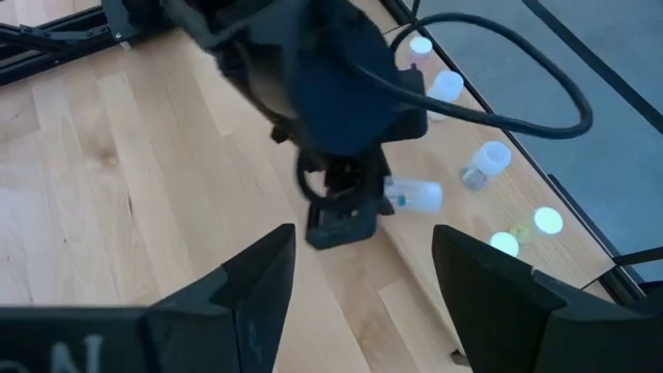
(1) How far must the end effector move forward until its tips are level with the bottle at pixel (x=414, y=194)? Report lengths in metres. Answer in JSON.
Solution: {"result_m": 0.216}
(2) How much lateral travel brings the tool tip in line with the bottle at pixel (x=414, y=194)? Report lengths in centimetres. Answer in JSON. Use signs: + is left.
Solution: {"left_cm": -7.7}
